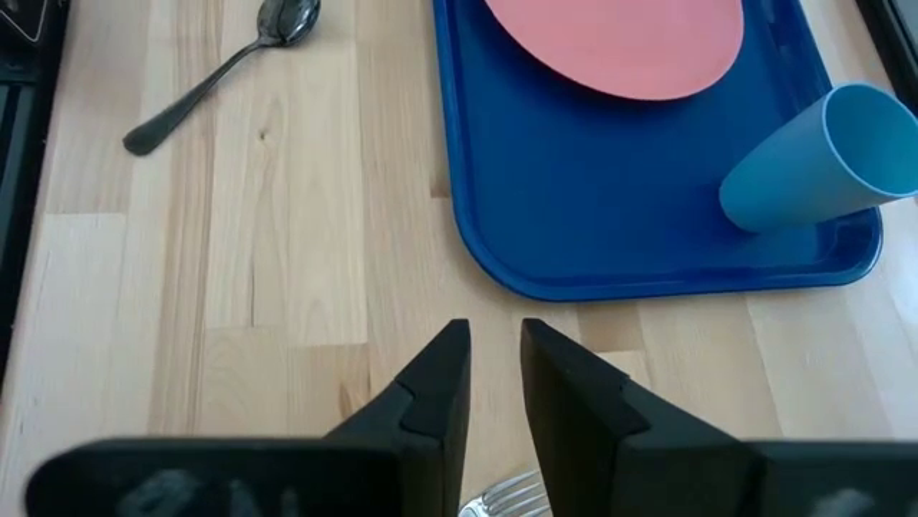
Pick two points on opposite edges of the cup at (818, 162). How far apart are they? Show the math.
Physical size ≈ 7.4 cm
Endpoints: (804, 111), (834, 217)
Size in the image = √((834 - 804)² + (217 - 111)²) = 110 px
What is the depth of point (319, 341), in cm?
29.0
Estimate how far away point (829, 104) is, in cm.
30.6
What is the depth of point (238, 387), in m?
0.27
